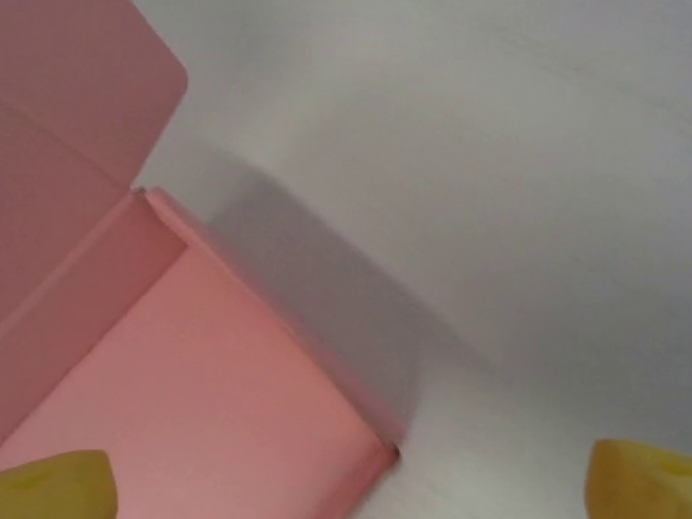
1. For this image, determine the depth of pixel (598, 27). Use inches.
approximately 7.8 inches
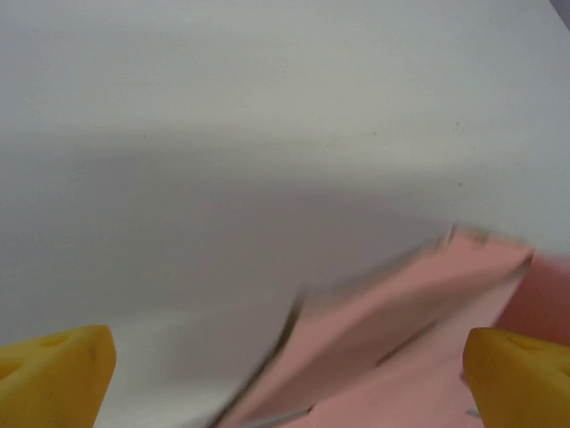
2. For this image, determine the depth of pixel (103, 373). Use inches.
approximately 3.5 inches
